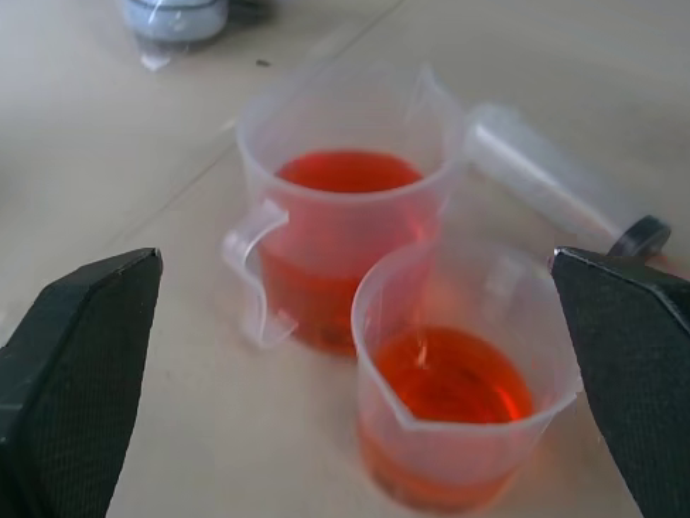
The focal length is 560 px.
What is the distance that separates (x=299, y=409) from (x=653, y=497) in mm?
186

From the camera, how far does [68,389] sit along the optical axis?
0.206ft

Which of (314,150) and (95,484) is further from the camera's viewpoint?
(314,150)

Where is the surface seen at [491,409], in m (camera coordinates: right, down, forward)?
(0.057, 0.059, 0.227)

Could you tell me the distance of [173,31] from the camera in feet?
1.450

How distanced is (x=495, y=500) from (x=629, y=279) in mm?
172

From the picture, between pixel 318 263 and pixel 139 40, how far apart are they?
1.156 ft

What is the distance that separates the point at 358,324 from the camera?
0.203 m

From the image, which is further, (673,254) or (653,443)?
(673,254)

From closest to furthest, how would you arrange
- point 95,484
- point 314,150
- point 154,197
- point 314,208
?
point 95,484 < point 314,208 < point 314,150 < point 154,197

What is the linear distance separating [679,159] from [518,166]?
4.45 inches

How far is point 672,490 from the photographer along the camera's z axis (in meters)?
0.073

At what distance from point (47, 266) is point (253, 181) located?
160mm

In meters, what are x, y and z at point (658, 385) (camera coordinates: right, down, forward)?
(0.039, 0.016, 0.073)

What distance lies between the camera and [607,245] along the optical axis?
302 millimetres

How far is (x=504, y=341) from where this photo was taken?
22.6 centimetres

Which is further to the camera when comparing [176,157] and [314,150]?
[176,157]

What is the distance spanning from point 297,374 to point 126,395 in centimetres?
18.4

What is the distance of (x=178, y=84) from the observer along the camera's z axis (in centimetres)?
42.9

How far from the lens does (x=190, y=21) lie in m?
0.441

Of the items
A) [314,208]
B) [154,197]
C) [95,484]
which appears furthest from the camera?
[154,197]

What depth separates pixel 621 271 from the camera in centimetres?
8.4

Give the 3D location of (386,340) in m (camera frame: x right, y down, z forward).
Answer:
(0.017, 0.033, 0.229)
